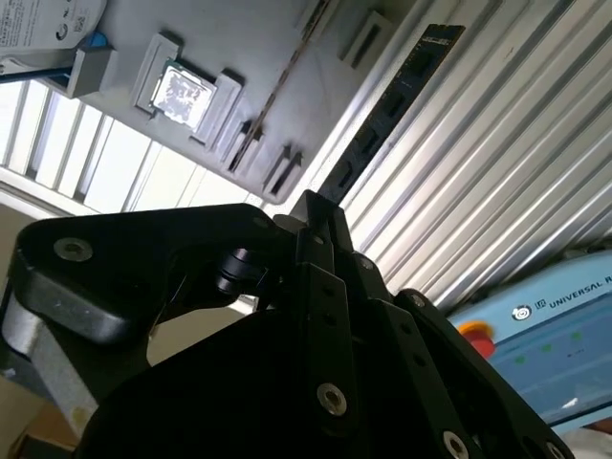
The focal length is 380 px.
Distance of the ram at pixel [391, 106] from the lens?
About 141 mm.
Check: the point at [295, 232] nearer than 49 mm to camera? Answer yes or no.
No.
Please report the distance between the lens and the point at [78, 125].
About 292 mm.
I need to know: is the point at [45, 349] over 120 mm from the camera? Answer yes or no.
No.
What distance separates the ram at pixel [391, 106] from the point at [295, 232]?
About 62 mm.
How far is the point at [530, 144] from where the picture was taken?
About 301 mm.
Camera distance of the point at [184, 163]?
About 307 mm.
